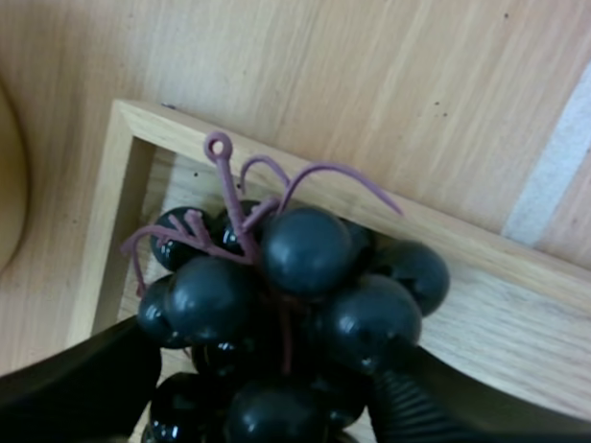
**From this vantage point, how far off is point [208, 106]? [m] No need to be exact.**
Looks like 0.13 m.

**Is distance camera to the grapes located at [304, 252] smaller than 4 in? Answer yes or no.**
yes

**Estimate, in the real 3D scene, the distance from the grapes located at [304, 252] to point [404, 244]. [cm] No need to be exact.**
approx 3 cm

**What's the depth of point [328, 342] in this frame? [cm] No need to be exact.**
The depth is 8 cm.

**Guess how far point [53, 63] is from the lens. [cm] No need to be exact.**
The depth is 13 cm.

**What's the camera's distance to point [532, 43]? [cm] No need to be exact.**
It's about 10 cm away.

